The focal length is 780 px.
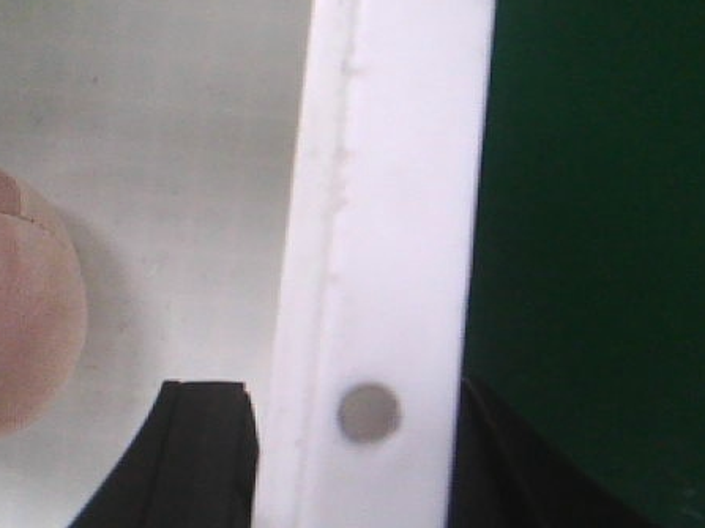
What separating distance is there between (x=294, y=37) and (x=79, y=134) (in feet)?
0.281

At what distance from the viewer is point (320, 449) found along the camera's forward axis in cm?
7.3

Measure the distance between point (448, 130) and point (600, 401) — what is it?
27.0 cm

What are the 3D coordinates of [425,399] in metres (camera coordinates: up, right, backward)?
(-0.013, 0.007, -0.075)

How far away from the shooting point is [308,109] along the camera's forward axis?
0.268 ft

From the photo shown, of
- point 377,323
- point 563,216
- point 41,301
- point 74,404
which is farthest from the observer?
point 563,216

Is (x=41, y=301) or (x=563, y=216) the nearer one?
(x=41, y=301)

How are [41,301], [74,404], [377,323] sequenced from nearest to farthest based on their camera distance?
[377,323] < [41,301] < [74,404]

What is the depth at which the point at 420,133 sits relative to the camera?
0.078 meters

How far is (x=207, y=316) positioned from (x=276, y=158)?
0.062 m

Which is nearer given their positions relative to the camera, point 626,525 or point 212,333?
point 626,525

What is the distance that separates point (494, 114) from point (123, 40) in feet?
0.476

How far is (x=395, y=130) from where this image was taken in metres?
0.077

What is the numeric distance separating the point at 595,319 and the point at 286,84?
0.158 metres

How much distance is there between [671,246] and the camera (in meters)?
0.337

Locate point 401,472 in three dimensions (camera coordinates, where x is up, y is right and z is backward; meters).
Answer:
(-0.019, 0.005, -0.075)

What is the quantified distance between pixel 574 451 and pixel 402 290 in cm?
26.7

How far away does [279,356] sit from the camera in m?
0.079

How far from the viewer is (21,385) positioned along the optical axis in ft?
0.757

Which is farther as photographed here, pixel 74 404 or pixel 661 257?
pixel 661 257

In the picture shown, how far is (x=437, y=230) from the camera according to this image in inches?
3.03

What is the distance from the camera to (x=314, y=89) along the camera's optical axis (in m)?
0.080

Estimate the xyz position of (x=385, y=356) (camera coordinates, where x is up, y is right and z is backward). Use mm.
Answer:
(-9, 3, -75)
